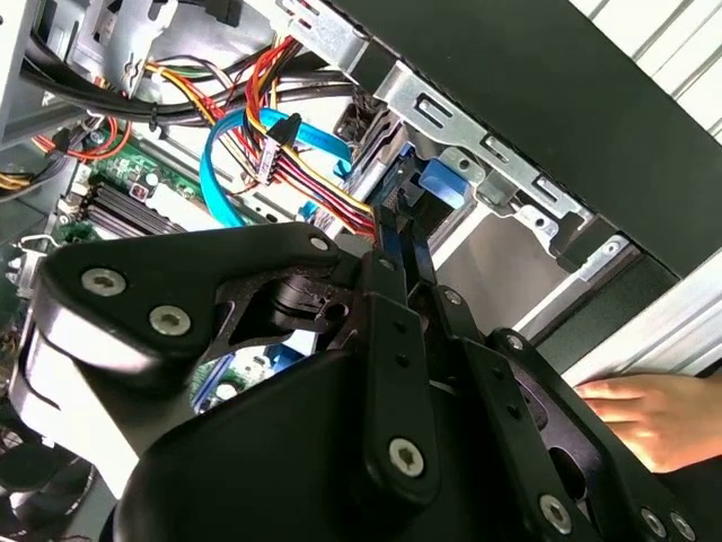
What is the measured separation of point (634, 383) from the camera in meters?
0.393

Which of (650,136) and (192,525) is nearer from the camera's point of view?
(192,525)

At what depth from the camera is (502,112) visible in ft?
0.419

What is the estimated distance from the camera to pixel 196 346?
0.070m

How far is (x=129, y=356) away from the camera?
6.6cm

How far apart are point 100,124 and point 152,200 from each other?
0.055 m

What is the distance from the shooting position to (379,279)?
11.1cm

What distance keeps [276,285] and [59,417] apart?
0.164ft

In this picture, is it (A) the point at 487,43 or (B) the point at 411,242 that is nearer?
(A) the point at 487,43

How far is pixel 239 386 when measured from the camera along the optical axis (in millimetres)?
399

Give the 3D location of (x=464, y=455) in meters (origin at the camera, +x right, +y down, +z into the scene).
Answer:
(0.019, 0.033, 0.079)

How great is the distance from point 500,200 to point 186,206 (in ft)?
0.731

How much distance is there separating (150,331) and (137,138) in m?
0.278

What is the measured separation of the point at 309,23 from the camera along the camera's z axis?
12.2cm

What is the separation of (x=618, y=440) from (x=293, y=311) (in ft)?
0.261

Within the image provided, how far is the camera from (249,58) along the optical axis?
27.6cm

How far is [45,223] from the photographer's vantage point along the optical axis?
12.97 inches

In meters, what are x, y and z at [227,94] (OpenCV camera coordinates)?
(-0.070, -0.092, 0.235)

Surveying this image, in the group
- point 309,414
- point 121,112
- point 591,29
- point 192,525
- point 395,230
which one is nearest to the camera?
point 192,525

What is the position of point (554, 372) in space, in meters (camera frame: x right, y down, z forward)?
(0.051, 0.027, 0.115)

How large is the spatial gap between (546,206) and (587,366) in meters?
0.308

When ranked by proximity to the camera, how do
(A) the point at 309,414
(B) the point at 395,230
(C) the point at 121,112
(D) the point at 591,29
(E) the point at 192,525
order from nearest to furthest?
(E) the point at 192,525 < (A) the point at 309,414 < (D) the point at 591,29 < (B) the point at 395,230 < (C) the point at 121,112
